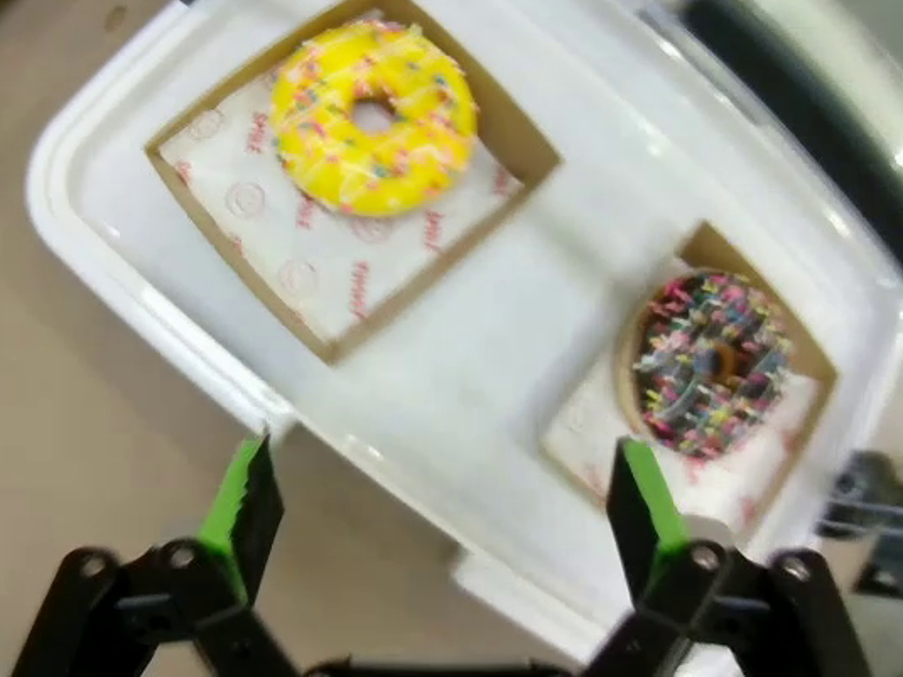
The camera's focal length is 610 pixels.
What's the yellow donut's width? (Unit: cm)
I'd estimate 9.0 centimeters.

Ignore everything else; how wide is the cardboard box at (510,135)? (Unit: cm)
My estimate is 14.5 centimeters.

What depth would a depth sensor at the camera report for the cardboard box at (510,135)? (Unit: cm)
Looks like 28.2 centimeters.

